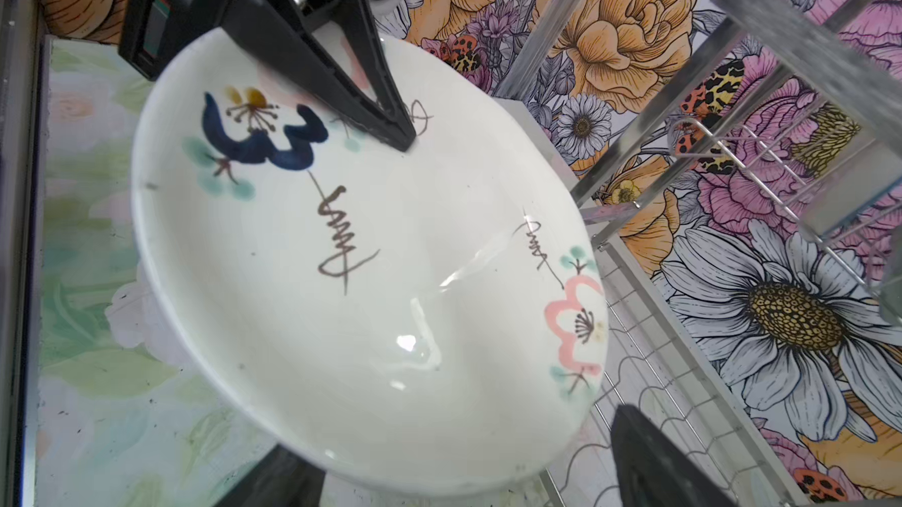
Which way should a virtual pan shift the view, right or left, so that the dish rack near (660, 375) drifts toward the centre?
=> right
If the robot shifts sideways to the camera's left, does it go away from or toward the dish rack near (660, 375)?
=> away from
